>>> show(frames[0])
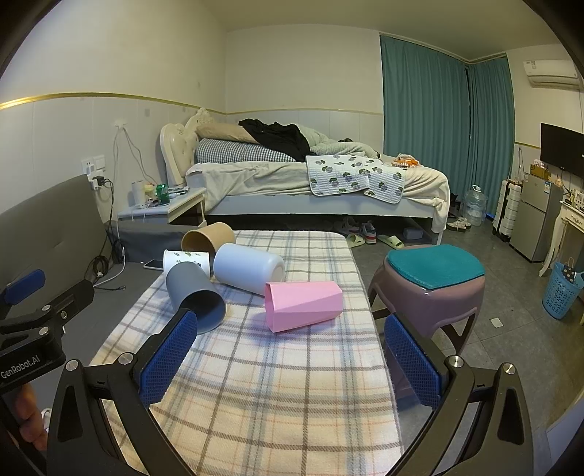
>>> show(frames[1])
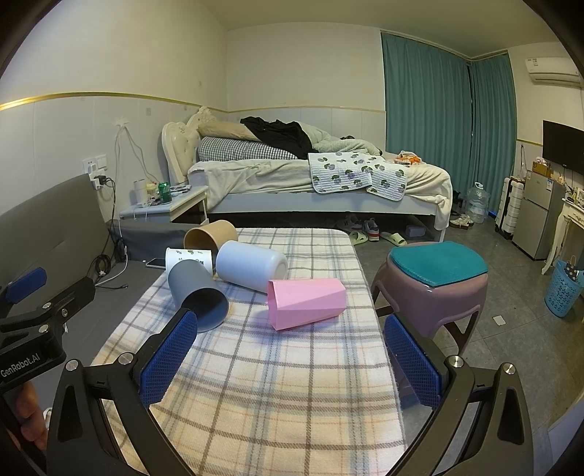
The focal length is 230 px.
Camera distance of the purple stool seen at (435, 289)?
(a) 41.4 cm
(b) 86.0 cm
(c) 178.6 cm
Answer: a
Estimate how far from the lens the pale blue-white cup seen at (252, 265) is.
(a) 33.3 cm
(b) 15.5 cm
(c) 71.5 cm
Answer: a
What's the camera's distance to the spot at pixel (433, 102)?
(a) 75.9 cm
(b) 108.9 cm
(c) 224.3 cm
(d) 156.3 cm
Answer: c
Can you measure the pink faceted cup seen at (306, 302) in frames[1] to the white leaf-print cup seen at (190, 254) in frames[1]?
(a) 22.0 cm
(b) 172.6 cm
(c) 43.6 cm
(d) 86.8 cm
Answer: a
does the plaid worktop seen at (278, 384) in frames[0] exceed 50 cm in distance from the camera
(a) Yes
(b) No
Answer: b
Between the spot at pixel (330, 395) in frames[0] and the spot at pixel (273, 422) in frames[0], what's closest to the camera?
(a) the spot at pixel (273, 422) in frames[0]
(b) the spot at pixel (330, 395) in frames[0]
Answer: a
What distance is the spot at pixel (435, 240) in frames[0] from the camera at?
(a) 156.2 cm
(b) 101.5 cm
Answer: a
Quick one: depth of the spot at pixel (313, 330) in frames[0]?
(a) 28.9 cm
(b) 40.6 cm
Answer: a
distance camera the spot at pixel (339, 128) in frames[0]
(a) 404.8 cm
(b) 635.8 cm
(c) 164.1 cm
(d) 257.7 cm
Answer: d
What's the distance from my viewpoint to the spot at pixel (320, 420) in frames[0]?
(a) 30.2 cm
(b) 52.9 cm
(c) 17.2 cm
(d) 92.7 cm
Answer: c
